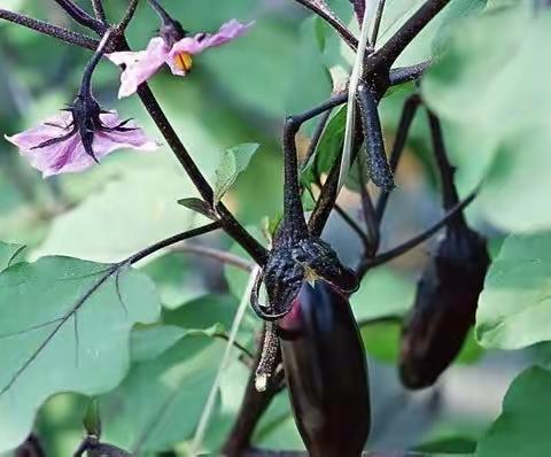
Depth reading at the small unripe eggplant near column 443, row 307?
A) 0.444 metres
B) 1.817 metres
C) 0.711 metres
D) 1.136 metres
C) 0.711 metres
Given the spot at pixel column 465, row 130 and the spot at pixel column 111, row 337, return the one closer to the camera.
A) the spot at pixel column 465, row 130
B) the spot at pixel column 111, row 337
A) the spot at pixel column 465, row 130
Guess how far the spot at pixel column 185, row 221 is from the lens.
A) 0.365 metres
B) 0.526 metres
C) 0.760 metres
D) 0.253 metres
C) 0.760 metres
Is the camera more than 0.3 metres away from the spot at pixel column 491, row 209?
A) Yes
B) No
A) Yes
